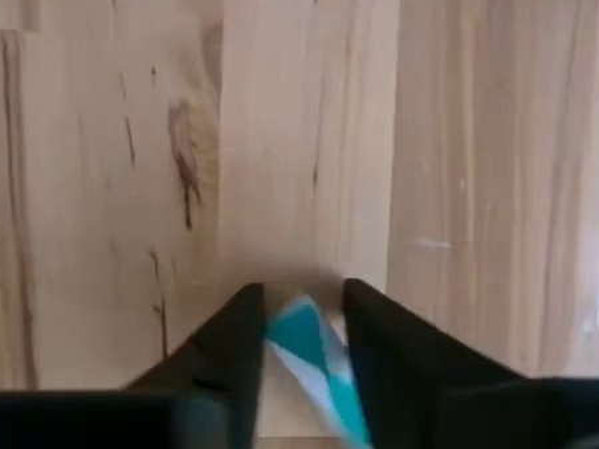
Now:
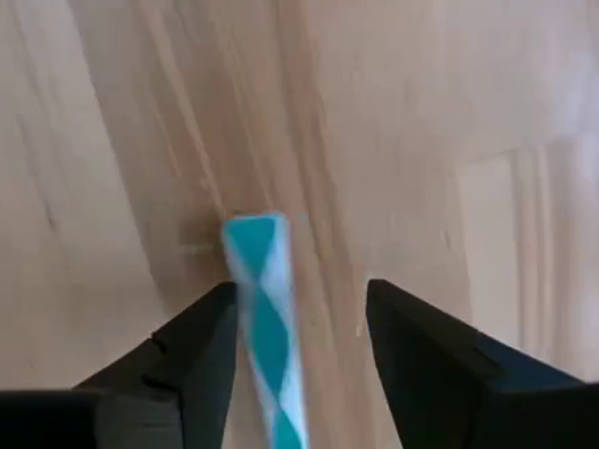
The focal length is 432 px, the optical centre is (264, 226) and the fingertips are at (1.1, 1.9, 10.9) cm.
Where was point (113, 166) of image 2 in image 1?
[389, 137]
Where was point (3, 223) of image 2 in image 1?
[274, 163]
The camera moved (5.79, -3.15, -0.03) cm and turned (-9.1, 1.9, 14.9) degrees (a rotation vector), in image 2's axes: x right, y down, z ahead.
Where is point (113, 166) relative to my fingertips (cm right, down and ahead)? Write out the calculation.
Same point in image 1: (389, 137)
Lens distortion: small
Corrected for the turn = (389, 137) rotated by (9.1, -1.9, -14.9) degrees = (343, 35)
Parallax in x = 343 − 113 = 230 px
Pixels from centre = 343 − 264 = 79 px
Depth = (focal length × move right − pixels from centre × move ahead) / parallax = (432 × 5.79 − 79 × (-0.03)) / 230 = (2501.28 − (-2.37)) / 230 = 2503.65 / 230 = 10.9 cm
Right of the camera = (x − centre x) × depth / focal length = (113 − 264) × 10.9 / 432 = -3.8 cm
Down from the camera = (y − centre y) × depth / focal length = (166 − 226) × 10.9 / 432 = -1.5 cm
From the fingertips = (right, down, depth) − fingertips = (-3.8, -1.5, 10.9) − (1.1, 1.9, 10.9) = (-4.9, -3.4, 0.0) cm
Between the fingers? no
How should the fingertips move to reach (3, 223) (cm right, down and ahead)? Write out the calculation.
Same point in image 1: (274, 163)
Lens distortion: small
Corrected for the turn = (274, 163) rotated by (9.1, -1.9, -14.9) degrees = (234, 93)
Parallax in x = 234 − 3 = 231 px
Pixels from centre = 234 − 264 = -30 px
Depth = (focal length × move right − pixels from centre × move ahead) / parallax = (432 × 5.79 − (-30) × (-0.03)) / 231 = (2501.28 − 0.9) / 231 = 2500.38 / 231 = 10.8 cm
Right of the camera = (x − centre x) × depth / focal length = (3 − 264) × 10.8 / 432 = -6.5 cm
Down from the camera = (y − centre y) × depth / focal length = (223 − 226) × 10.8 / 432 = -0.1 cm
From the fingertips = (right, down, depth) − fingertips = (-6.5, -0.1, 10.8) − (1.1, 1.9, 10.9) = (-7.6, -2.0, -0.1) cm
Between the fingers? no
